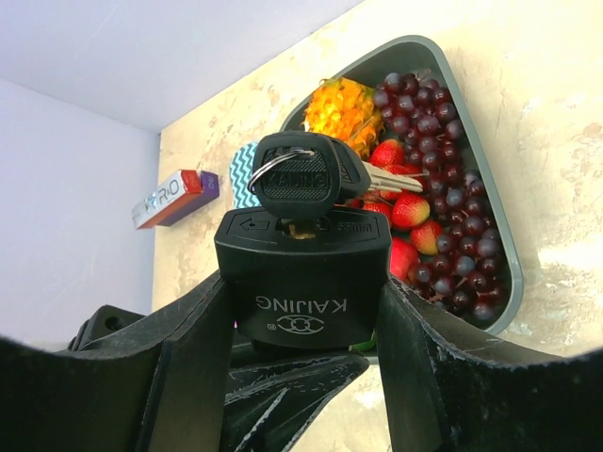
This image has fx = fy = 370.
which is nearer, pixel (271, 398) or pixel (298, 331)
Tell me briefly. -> In the comparison between pixel (271, 398) and pixel (298, 331), the closer to the camera is pixel (298, 331).
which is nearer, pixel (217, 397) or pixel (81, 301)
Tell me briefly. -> In the comparison between pixel (217, 397) and pixel (81, 301), the closer to the camera is pixel (217, 397).
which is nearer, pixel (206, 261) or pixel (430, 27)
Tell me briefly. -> In the comparison between pixel (206, 261) and pixel (430, 27), the closer to the camera is pixel (430, 27).
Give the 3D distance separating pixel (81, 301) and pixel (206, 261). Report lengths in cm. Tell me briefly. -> The Euclidean distance from pixel (81, 301) to pixel (206, 261) measures 28.5 cm.
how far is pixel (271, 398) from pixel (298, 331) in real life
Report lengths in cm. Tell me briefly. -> From pixel (298, 331) to pixel (271, 398) it is 4.7 cm.
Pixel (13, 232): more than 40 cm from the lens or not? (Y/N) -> Y
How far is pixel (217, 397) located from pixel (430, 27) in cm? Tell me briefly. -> The real-world distance between pixel (217, 397) and pixel (430, 27) is approximately 51.1 cm.
